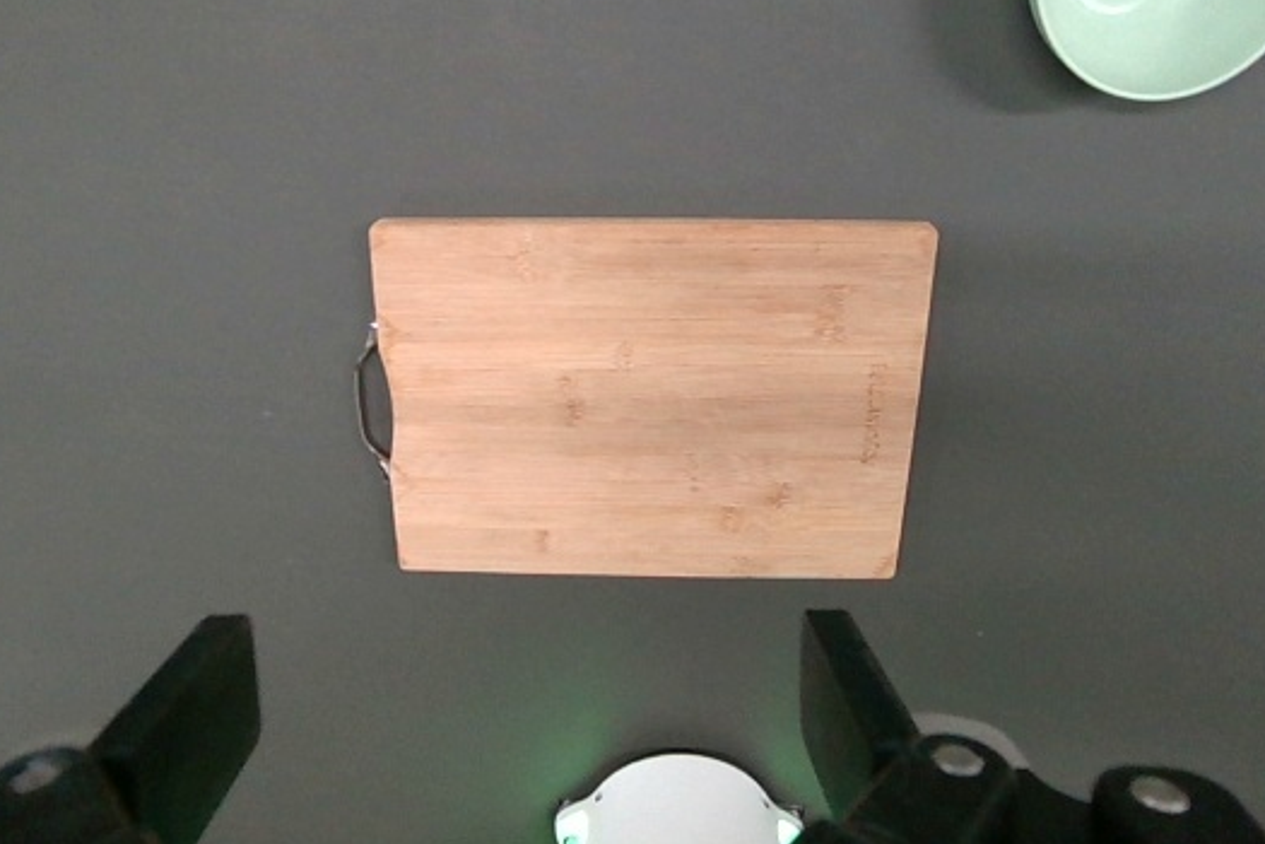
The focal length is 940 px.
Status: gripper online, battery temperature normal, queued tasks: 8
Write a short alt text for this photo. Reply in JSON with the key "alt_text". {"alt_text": "A wooden board with a metal handle on a grey surface, with a pale green bowl partly in view and dark gripper fingers at the bottom."}
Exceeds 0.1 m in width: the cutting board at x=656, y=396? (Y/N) Y.
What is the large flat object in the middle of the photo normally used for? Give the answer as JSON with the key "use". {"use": "chopping and slicing food on"}
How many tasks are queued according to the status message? The status message says 8 tasks are queued.
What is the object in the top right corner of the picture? It is a pale green bowl, only partly in view.
